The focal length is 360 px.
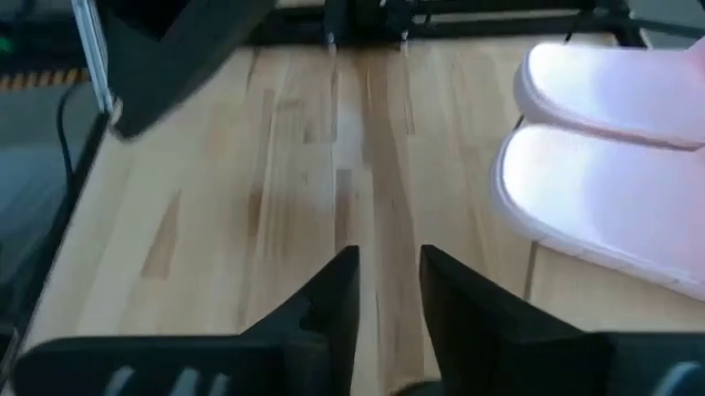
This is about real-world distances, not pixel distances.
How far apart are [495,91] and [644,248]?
1.112 feet

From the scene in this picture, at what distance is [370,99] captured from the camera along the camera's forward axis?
48.6 cm

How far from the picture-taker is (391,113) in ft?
1.546

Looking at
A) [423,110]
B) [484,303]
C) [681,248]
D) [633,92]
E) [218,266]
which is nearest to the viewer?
[484,303]

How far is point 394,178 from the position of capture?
42.2cm

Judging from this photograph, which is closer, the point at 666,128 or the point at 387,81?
the point at 666,128

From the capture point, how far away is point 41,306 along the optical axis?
1.258 ft

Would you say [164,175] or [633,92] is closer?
[633,92]

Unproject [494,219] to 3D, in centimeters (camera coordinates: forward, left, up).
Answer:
(39.2, -15.6, -2.4)

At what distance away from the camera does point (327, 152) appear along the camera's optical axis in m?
0.442

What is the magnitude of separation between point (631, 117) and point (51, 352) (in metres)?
0.298

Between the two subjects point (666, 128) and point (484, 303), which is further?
point (666, 128)

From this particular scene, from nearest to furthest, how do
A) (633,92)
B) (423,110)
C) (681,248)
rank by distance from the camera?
(681,248) → (633,92) → (423,110)

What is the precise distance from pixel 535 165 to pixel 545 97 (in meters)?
0.055

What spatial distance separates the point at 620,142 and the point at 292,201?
0.307m

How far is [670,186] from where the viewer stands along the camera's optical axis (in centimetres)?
20.8

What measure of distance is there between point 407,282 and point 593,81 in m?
0.235

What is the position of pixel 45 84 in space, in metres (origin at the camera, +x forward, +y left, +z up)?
(0.551, 0.467, 0.173)

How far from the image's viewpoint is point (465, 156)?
0.436 metres

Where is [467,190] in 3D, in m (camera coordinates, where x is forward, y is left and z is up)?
(0.411, -0.133, 0.008)

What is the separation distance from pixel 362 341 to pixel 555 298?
18.8 cm

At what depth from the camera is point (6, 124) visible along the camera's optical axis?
1.741 feet

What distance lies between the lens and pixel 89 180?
457 mm
